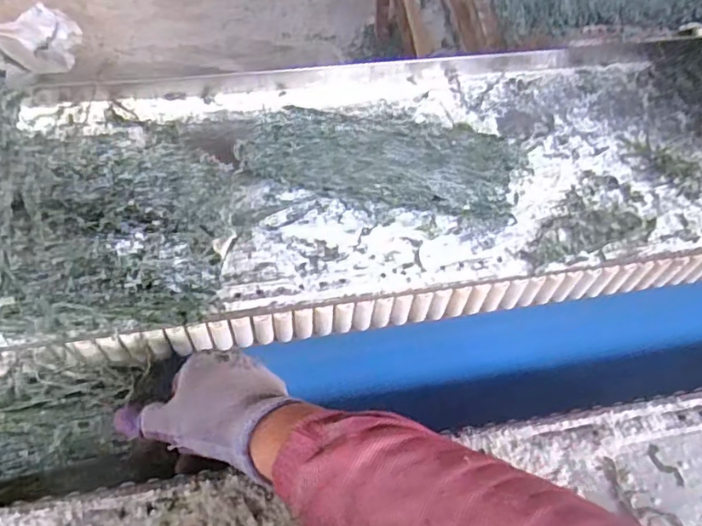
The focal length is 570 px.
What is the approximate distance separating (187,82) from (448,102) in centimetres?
26.4

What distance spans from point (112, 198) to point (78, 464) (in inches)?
7.61

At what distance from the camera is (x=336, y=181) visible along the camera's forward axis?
17.93 inches

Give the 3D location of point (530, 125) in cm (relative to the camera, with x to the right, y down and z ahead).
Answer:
(17.8, -13.7, 56.2)

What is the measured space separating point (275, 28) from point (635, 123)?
6.359ft

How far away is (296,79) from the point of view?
57.3 cm

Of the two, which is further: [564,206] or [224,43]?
[224,43]

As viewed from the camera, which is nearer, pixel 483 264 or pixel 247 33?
pixel 483 264

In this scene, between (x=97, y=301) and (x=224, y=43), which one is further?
(x=224, y=43)

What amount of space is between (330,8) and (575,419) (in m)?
2.278

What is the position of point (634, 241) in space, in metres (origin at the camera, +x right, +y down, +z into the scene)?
(0.244, -0.019, 0.488)

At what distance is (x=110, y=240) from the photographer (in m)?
0.401

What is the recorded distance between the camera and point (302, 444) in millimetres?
303

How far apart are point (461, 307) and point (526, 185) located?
5.14 inches

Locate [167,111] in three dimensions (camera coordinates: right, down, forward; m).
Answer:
(-0.175, -0.145, 0.538)

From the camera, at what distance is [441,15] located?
134.8cm

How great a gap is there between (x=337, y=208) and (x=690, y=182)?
1.092 feet

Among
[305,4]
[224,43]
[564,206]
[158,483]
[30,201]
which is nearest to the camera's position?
[158,483]

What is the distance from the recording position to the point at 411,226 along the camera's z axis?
0.479 meters

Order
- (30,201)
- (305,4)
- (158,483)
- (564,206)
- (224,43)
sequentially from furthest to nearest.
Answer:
(305,4) → (224,43) → (564,206) → (30,201) → (158,483)

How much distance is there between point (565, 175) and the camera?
52.4cm

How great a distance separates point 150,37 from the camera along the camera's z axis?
6.839 ft

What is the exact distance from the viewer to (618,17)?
1.155 metres
